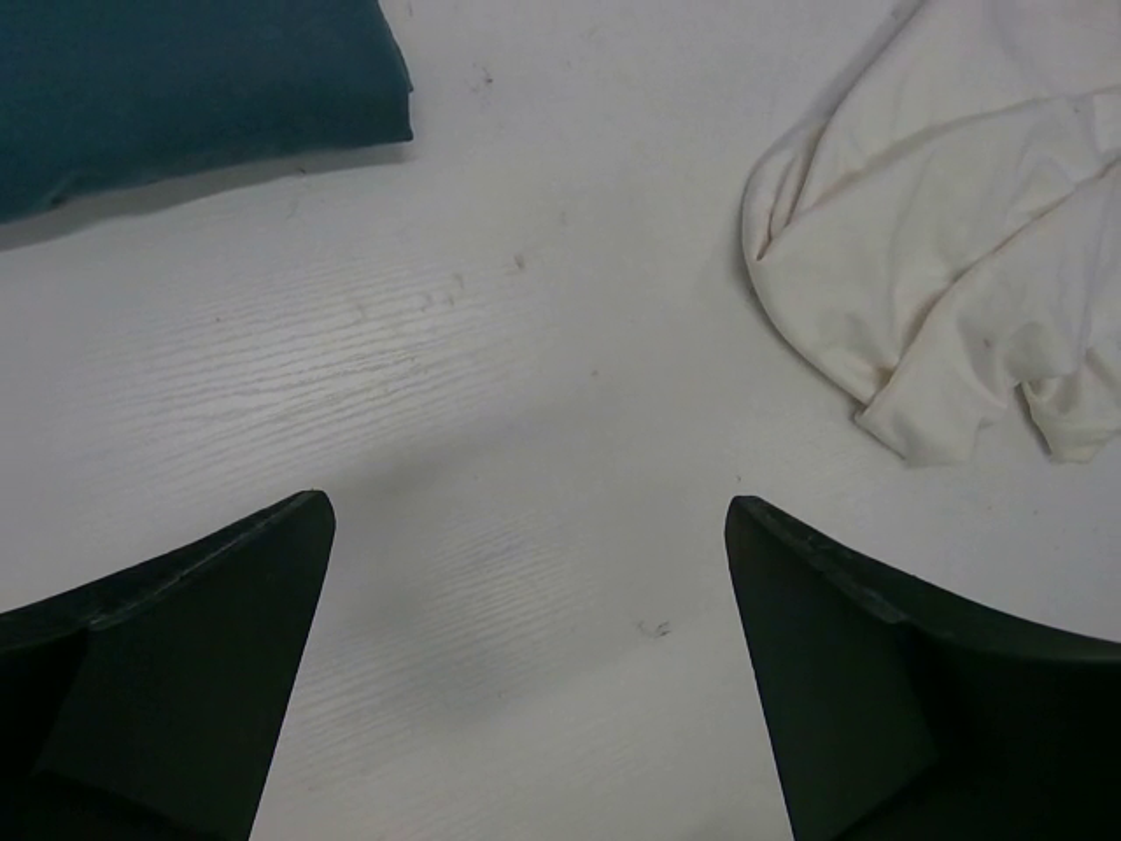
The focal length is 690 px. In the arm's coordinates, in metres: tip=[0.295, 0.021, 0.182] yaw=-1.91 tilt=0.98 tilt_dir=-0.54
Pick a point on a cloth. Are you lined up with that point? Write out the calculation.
Cloth: pixel (932, 226)
Going straight down, the gripper lands at: (441, 492)
Gap right in the picture ≈ 0.248 m
Gap up in the picture ≈ 0.136 m
Picture right, in the arm's axes = (cos(yaw), sin(yaw)) = (cos(-1.91), sin(-1.91)) = (-0.333, -0.943)
Picture up, in the arm's axes = (-sin(yaw), cos(yaw)) = (0.943, -0.333)
Move = gap right × picture right + gap up × picture up = 0.248 × (-0.333, -0.943) + 0.136 × (0.943, -0.333) = (0.046, -0.279) m
Goal = tip + move = (0.295, 0.021) + (0.046, -0.279) = (0.341, -0.258) m
Distance to move = √(0.046² + (-0.279)²) = 0.283 m
Lined up (within 0.02 m)? 0.283 ≥ 0.02, so no
